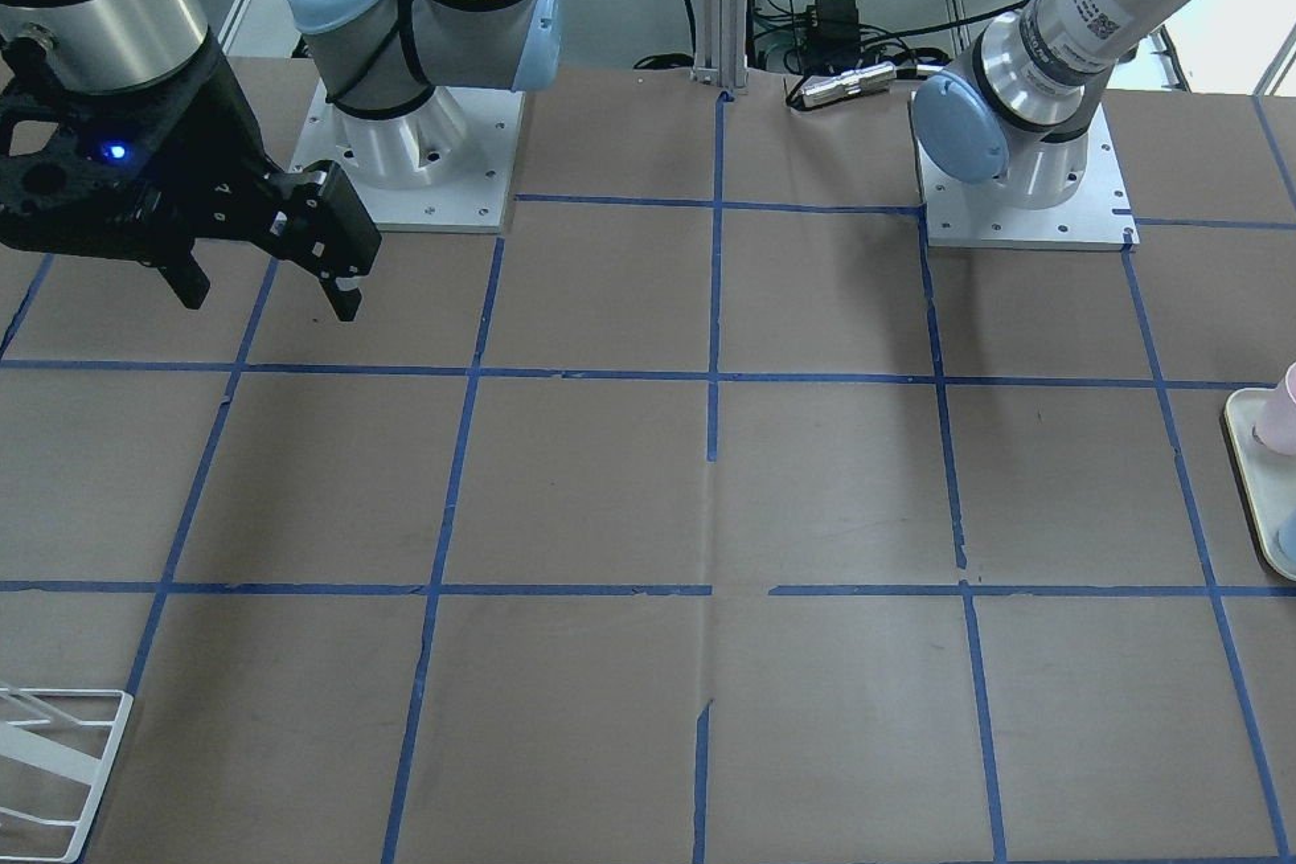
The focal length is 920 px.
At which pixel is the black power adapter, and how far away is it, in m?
(836, 15), 2.284 m
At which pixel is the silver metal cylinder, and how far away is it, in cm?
(823, 91), 116.8 cm
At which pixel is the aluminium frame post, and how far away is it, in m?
(721, 60), 1.160 m
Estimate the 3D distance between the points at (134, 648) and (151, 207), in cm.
57.6
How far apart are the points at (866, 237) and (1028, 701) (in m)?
0.556
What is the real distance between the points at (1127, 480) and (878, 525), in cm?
26.4
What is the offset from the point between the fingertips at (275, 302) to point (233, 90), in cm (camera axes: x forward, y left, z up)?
-11.8, -4.5, 8.1
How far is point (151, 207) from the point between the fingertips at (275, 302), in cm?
17.1
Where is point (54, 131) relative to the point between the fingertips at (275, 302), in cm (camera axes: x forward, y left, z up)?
-16.8, 0.0, 4.4
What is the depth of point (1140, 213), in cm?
111.6
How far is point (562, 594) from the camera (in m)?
0.843
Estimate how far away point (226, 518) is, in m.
0.867
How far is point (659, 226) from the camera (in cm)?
106.6
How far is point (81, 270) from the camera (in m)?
0.999
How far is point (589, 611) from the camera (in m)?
0.836
